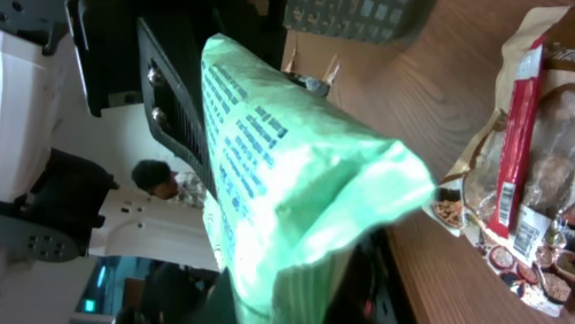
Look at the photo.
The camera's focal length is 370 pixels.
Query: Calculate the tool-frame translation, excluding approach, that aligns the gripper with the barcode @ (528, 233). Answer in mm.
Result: right 172 millimeters / down 109 millimeters
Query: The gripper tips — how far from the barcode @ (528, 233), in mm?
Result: 249 millimeters
